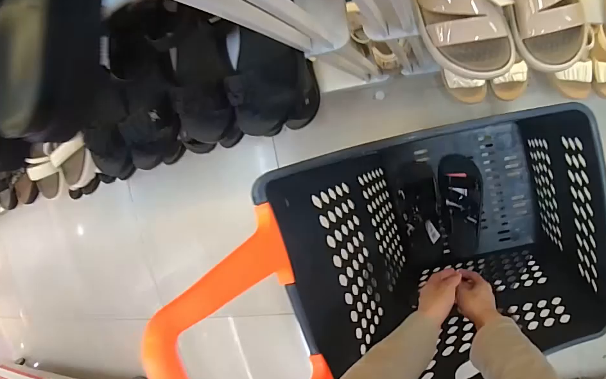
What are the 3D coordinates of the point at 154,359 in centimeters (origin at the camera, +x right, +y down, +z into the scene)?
(-13.2, 13.5, 29.8)

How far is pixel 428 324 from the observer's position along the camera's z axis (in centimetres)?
48.2

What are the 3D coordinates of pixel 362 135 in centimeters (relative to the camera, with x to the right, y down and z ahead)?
(15.7, -14.7, 106.6)

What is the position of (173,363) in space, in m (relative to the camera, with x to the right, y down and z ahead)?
(-0.118, 0.141, 0.305)

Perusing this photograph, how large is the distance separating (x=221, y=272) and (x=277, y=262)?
0.10 metres

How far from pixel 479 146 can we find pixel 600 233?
1.478 feet

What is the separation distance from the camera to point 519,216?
2.839ft

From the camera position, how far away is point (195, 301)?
35.5 cm

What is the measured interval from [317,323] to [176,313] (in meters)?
0.23

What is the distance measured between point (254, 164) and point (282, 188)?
2.276ft

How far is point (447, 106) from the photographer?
98.9 cm

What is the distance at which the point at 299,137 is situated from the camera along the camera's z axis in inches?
43.98

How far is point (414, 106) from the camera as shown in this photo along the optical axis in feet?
3.31

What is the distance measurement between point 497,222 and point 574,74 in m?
0.41

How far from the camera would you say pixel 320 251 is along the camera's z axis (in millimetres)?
548

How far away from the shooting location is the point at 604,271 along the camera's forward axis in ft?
1.54

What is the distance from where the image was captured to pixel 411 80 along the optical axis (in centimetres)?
98.2
